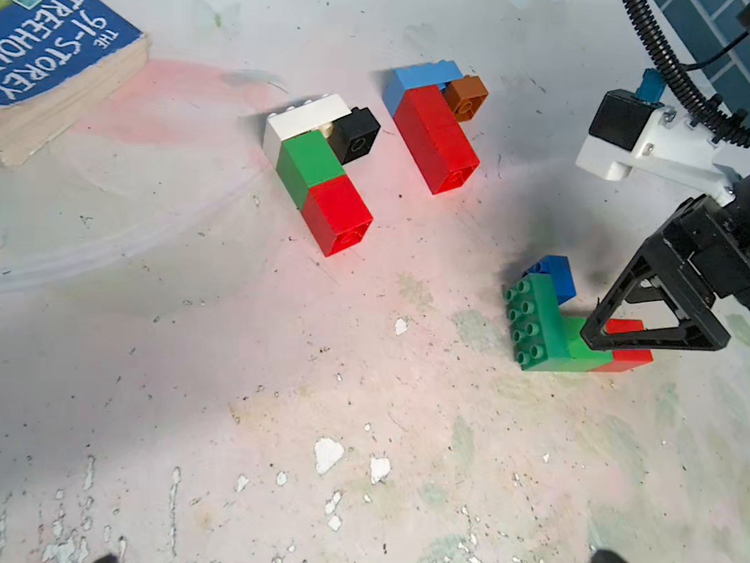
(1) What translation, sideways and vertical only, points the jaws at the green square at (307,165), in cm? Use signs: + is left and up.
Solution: (3.4, 1.3)
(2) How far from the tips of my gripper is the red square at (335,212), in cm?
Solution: 25.0
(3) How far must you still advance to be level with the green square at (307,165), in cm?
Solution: 27.0
